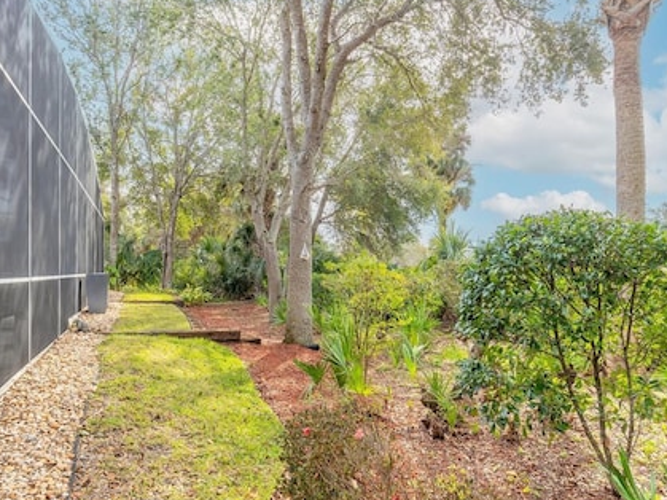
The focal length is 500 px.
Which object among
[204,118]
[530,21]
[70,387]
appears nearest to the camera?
[70,387]

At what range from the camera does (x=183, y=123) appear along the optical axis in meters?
18.5

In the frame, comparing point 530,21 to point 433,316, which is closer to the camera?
point 530,21

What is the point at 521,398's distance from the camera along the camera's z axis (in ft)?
10.4

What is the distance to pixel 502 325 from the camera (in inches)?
127

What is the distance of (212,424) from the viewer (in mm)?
4328

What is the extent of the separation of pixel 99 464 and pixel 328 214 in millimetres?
16085

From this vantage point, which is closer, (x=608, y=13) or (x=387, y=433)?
(x=387, y=433)

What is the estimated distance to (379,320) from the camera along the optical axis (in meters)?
6.82

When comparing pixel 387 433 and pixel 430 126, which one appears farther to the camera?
pixel 430 126

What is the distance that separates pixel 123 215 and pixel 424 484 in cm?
2835

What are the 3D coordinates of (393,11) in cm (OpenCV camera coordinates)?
(104, -406, 860)

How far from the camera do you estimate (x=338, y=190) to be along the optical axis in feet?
58.8

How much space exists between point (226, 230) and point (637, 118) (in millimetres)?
18865

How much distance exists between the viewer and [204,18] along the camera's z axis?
11.4 meters

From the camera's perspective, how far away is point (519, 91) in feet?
29.7

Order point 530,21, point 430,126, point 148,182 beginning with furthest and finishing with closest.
point 148,182 → point 430,126 → point 530,21

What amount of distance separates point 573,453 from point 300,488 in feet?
8.96

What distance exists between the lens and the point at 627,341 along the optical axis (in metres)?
3.15

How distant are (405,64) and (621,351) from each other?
8.08 meters

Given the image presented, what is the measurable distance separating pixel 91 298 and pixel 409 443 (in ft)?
29.2

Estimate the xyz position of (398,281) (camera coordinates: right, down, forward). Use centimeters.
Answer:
(91, 44, 686)

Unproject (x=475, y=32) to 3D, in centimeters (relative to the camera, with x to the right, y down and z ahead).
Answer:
(252, -384, 885)
